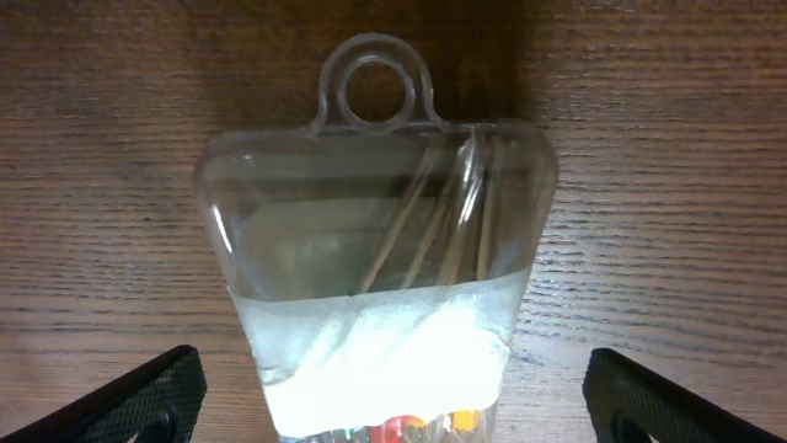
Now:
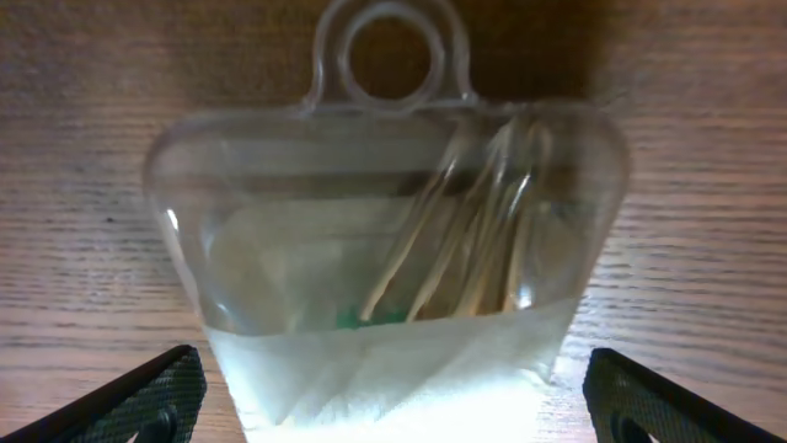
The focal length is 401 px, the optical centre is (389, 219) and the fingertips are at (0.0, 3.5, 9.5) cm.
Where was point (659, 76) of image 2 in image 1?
[592, 98]
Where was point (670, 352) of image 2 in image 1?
[624, 329]
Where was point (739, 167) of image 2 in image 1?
[665, 170]
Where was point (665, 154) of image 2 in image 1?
[604, 160]
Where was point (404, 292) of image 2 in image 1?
[392, 274]
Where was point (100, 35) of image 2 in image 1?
[148, 69]
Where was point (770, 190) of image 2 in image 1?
[692, 188]
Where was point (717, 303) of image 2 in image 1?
[659, 285]
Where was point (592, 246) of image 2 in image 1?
[534, 233]
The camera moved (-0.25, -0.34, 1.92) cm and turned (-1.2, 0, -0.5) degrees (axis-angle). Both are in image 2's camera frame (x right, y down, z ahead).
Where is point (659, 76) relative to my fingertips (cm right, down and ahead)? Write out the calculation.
Same point in image 1: (592, 98)
Lens distortion: small
Without the rotation = (592, 98) rotated by (1.2, 0, 0.5) degrees = (594, 91)
Parallax in x = 594 − 659 = -65 px
Pixels from centre = 594 − 389 = 205 px
Depth = (focal length × move right − pixels from centre × move ahead) ÷ parallax = (401 × (-0.25) − 205 × 1.92) ÷ (-65) = (-100.25 − 393.6) ÷ (-65) = -493.85 ÷ (-65) = 7.6 cm
Right of the camera = (x − centre x) × depth ÷ focal length = (659 − 389) × 7.6 ÷ 401 = 5.1 cm
Down from the camera = (y − centre y) × depth ÷ focal length = (76 − 219) × 7.6 ÷ 401 = -2.7 cm
Offset = (right, down, depth) − fingertips = (5.1, -2.7, 7.6) − (0.0, 3.5, 9.5) = (5.1, -6.2, -1.9) cm
If I closed now, would that point be between the fingertips? no
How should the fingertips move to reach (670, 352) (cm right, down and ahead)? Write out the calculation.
Same point in image 1: (624, 329)
Lens distortion: small
Without the rotation = (624, 329) rotated by (1.2, 0, 0.5) degrees = (622, 322)
Parallax in x = 622 − 670 = -48 px
Pixels from centre = 622 − 389 = 233 px
Depth = (focal length × move right − pixels from centre × move ahead) ÷ parallax = (401 × (-0.25) − 233 × 1.92) ÷ (-48) = (-100.25 − 447.36) ÷ (-48) = -547.61 ÷ (-48) = 11.4 cm
Right of the camera = (x − centre x) × depth ÷ focal length = (670 − 389) × 11.4 ÷ 401 = 8.0 cm
Down from the camera = (y − centre y) × depth ÷ focal length = (352 − 219) × 11.4 ÷ 401 = 3.8 cm
Offset = (right, down, depth) − fingertips = (8.0, 3.8, 11.4) − (0.0, 3.5, 9.5) = (8.0, 0.3, 1.9) cm
If I closed now, would that point be between the fingertips? no
